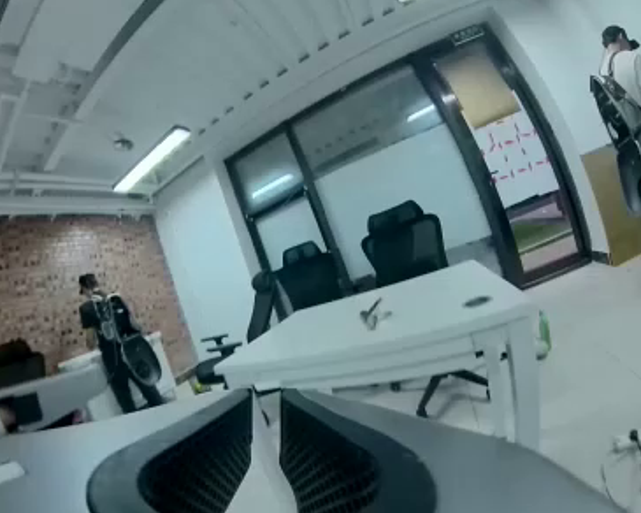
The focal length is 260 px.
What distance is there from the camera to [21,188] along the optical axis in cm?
166.8

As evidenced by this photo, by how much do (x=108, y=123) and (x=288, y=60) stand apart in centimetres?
192.8

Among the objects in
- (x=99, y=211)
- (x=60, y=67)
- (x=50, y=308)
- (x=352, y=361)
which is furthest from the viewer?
(x=99, y=211)

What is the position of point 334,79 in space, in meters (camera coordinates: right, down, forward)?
(0.210, -1.870, 2.572)

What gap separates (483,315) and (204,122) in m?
3.243

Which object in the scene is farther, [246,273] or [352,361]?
[246,273]

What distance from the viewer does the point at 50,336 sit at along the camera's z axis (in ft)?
5.643

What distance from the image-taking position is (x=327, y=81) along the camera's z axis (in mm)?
2565

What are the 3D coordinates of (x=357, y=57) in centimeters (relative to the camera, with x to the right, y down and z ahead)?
(43.9, -197.2, 233.7)

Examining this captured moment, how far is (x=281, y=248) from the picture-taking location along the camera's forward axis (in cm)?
317.3

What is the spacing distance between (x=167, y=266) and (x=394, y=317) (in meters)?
3.579

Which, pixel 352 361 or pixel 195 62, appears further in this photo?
pixel 195 62

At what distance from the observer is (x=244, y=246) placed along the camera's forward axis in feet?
10.023

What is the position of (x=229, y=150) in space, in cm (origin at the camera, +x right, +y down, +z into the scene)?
(-112.6, -137.5, 311.4)

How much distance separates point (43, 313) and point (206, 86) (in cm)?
284.8

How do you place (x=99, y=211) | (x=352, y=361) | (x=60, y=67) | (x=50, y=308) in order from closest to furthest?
(x=352, y=361) → (x=60, y=67) → (x=50, y=308) → (x=99, y=211)

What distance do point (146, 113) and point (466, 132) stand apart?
3.195m

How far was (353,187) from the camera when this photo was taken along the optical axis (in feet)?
9.418

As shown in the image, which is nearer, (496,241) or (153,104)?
(153,104)

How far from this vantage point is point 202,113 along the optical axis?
254.9 centimetres

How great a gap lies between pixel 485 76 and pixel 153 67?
314.8 centimetres

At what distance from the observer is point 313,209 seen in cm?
295.4

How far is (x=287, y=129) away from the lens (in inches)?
117.71
